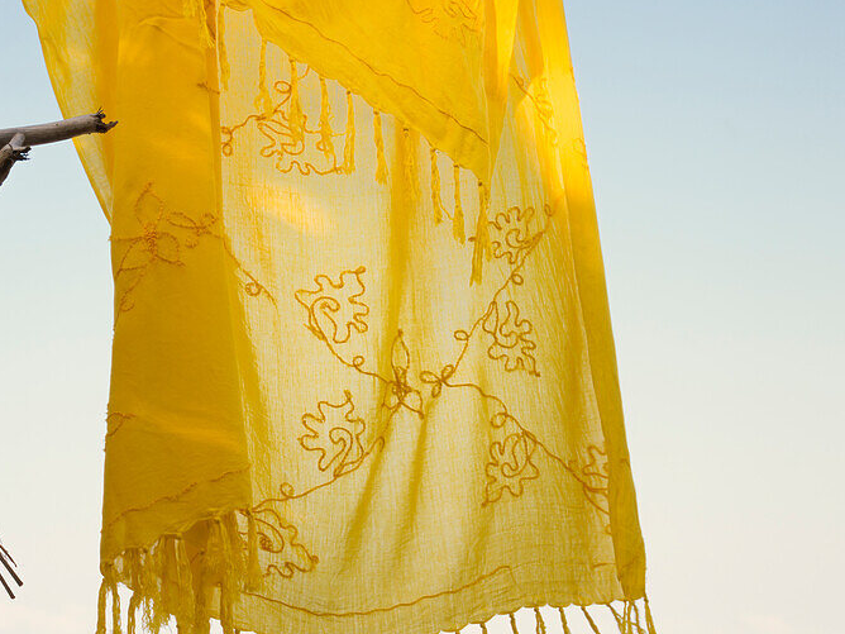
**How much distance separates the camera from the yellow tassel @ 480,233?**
1.62 meters

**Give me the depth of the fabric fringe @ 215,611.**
1.45 meters

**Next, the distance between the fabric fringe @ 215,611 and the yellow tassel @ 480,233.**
0.48 meters

